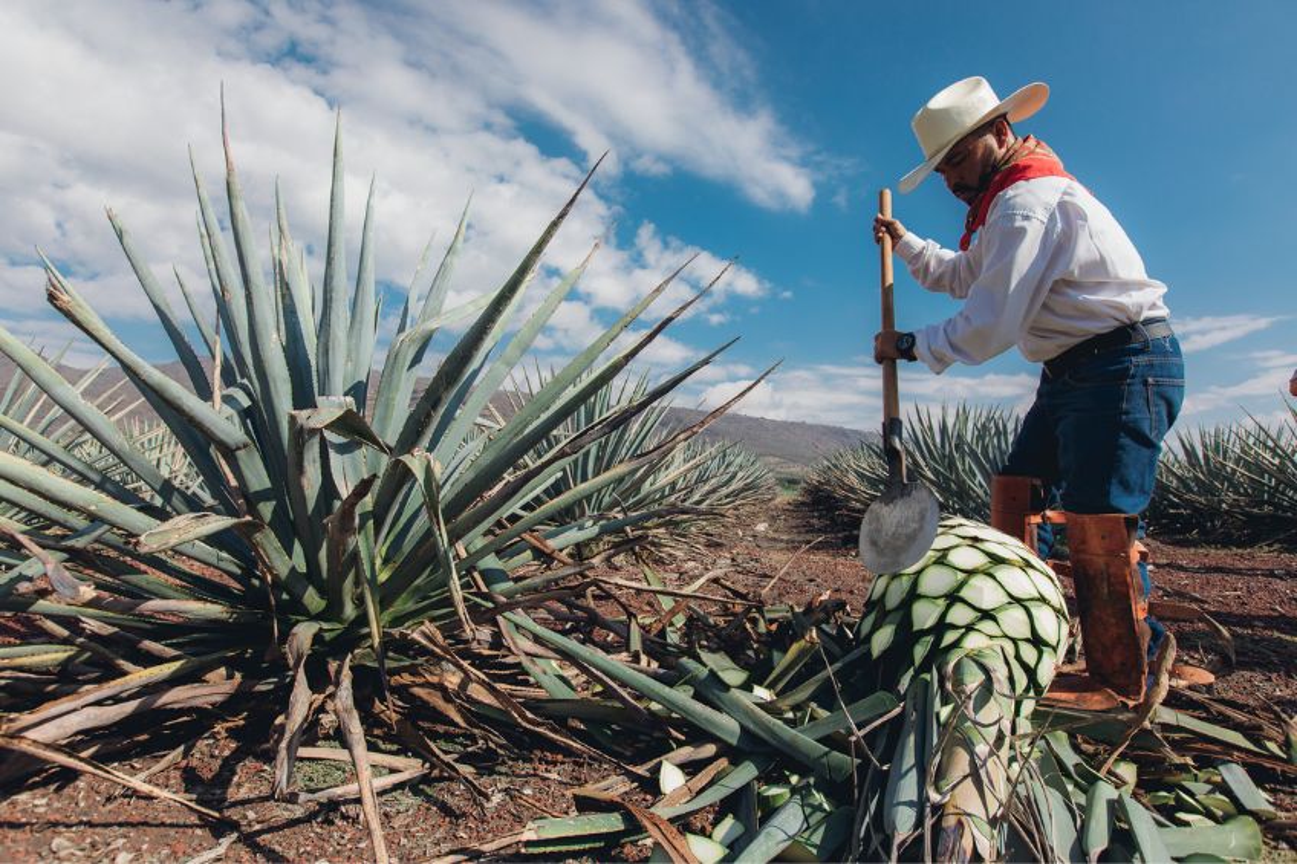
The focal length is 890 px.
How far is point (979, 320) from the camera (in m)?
2.239
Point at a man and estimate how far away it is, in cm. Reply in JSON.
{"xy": [1062, 326], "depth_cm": 221.4}
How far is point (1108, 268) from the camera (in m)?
2.122
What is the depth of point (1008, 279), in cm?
215.9
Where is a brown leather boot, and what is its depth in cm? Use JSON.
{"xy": [1109, 601], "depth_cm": 201.0}
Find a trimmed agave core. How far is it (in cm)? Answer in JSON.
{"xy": [970, 609], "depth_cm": 168.4}
